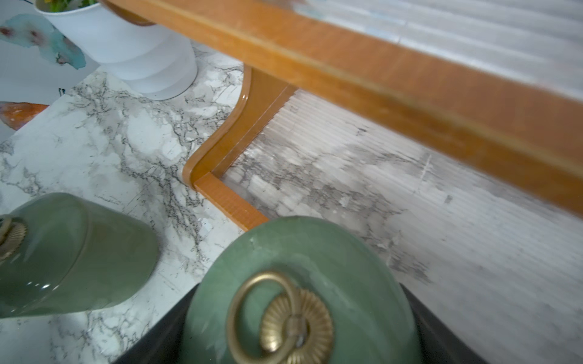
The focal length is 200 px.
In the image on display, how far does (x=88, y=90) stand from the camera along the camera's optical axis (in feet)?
1.048

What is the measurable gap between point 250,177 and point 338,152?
0.321 ft

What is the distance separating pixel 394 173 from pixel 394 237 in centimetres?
5.9

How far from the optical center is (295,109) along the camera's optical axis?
0.248m

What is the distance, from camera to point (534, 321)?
0.143 meters

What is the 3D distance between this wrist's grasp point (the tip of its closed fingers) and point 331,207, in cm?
10.9

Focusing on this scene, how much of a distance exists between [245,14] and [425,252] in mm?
195

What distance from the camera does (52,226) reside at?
0.126 metres

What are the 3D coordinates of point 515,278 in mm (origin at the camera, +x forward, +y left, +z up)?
(155, -170, -70)

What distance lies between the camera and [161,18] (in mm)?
80

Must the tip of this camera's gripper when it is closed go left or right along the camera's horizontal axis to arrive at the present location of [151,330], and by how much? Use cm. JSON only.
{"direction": "left", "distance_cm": 4.8}

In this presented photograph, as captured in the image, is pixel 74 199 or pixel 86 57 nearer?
pixel 74 199

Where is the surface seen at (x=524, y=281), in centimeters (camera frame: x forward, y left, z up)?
(15.4, -17.5, -7.2)

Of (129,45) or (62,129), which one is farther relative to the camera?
(62,129)

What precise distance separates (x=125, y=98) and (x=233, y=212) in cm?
26.9

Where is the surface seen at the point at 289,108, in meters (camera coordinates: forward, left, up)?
(0.251, 0.004, 0.083)

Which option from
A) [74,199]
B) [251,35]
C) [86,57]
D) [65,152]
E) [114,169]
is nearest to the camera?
[251,35]

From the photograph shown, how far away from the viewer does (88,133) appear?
0.919 ft

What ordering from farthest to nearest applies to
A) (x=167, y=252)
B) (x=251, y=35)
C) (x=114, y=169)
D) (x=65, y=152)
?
(x=65, y=152) > (x=114, y=169) > (x=167, y=252) > (x=251, y=35)

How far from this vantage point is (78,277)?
131mm

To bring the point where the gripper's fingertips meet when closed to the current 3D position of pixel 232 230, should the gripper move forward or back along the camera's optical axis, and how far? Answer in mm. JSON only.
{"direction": "forward", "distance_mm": 104}

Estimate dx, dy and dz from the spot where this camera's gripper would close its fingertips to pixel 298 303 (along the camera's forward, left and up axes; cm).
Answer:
(-4.0, -0.1, 2.0)

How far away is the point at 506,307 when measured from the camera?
14.9 centimetres

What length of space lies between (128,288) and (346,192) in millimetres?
206

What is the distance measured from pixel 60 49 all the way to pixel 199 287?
0.526 metres

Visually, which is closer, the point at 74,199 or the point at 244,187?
the point at 74,199

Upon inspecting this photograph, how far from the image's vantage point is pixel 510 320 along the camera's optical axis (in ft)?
0.476
